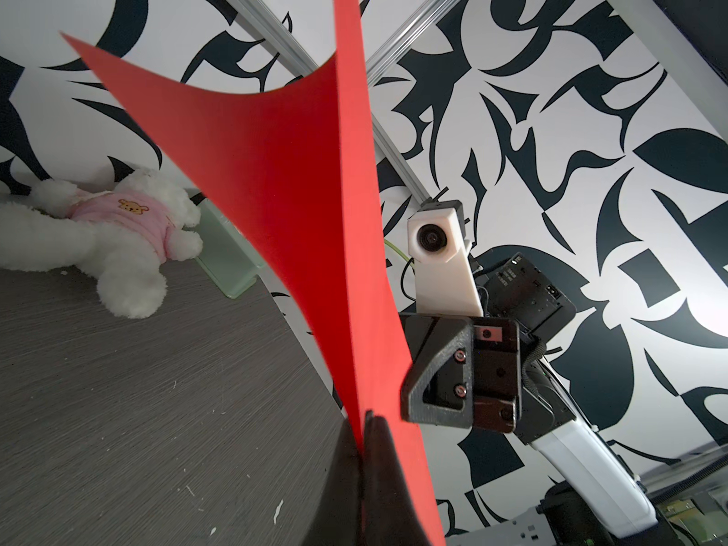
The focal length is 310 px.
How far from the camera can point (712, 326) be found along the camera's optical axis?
597 millimetres

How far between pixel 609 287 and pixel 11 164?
1.04 m

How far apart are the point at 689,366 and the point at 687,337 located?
5.2 centimetres

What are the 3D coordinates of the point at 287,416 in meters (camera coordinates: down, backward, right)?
(0.272, -0.624, -0.155)

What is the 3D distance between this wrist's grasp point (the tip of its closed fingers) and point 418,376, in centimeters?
6.9

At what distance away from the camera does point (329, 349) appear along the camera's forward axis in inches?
3.39

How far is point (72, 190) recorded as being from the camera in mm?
442

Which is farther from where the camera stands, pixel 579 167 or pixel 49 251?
pixel 579 167

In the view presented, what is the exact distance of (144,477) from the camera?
0.38 meters

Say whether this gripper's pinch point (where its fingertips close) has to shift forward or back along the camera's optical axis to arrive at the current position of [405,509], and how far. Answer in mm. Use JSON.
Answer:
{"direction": "back", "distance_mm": 33}

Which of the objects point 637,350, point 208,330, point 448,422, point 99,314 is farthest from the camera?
point 637,350

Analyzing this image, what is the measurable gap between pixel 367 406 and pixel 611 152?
778mm

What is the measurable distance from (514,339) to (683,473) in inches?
29.06

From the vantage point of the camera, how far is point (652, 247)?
2.016ft

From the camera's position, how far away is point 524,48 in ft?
2.14

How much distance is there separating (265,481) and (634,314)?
0.76m

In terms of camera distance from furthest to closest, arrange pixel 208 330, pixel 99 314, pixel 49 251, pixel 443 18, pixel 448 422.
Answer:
pixel 443 18 > pixel 208 330 > pixel 99 314 > pixel 49 251 > pixel 448 422

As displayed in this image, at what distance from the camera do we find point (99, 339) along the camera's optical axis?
417mm

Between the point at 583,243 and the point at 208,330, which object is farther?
the point at 583,243

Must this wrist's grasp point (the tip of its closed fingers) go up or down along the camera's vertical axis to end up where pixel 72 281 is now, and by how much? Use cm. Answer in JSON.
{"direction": "up", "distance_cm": 3.6}

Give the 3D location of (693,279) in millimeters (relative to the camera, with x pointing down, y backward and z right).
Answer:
(11, -599, 638)

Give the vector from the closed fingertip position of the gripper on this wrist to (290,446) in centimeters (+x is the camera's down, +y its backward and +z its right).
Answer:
(26.3, -49.3, -13.8)

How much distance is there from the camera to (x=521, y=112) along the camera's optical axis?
662mm

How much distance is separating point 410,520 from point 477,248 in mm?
702

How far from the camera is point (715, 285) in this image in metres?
0.59

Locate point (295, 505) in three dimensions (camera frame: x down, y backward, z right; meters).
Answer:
(0.370, -0.528, -0.118)

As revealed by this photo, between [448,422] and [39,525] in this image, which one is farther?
[39,525]
